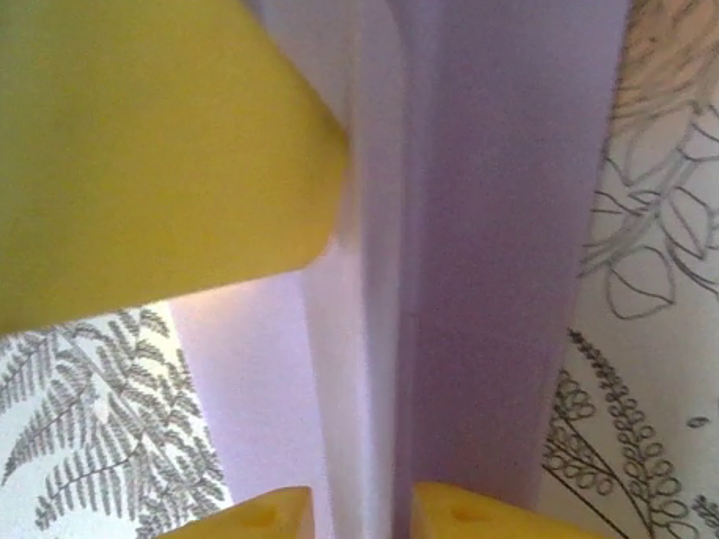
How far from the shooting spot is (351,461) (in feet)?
0.332

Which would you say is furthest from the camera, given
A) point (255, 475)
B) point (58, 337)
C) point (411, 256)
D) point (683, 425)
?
point (58, 337)

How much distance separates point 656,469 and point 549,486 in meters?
0.015

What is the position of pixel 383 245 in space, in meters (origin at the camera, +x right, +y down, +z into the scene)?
(0.004, -0.004, 0.099)

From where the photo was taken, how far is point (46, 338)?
6.65 inches

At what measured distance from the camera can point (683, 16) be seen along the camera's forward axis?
0.081 m

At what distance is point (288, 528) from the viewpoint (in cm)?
7.6

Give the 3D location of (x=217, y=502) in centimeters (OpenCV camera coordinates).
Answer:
(-2.9, 4.7, 12.4)

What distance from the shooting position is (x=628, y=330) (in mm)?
82

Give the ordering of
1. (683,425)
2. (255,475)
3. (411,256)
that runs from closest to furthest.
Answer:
(683,425) < (411,256) < (255,475)

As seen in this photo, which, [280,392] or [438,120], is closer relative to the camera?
[438,120]

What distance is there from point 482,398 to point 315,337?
1.32 inches

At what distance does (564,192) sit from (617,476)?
39 mm

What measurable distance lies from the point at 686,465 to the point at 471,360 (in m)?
0.031

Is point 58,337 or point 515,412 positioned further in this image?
point 58,337

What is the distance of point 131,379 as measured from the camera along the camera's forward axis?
0.473ft

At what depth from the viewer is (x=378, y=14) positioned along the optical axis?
0.103m

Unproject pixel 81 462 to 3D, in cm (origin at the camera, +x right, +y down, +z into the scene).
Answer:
(-7.1, 4.9, 15.3)

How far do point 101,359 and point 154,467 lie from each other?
3.3 centimetres

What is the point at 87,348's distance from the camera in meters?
0.156

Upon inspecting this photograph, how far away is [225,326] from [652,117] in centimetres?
8.6

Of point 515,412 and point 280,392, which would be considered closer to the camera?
point 515,412

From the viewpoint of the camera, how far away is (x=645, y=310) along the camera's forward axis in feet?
0.264
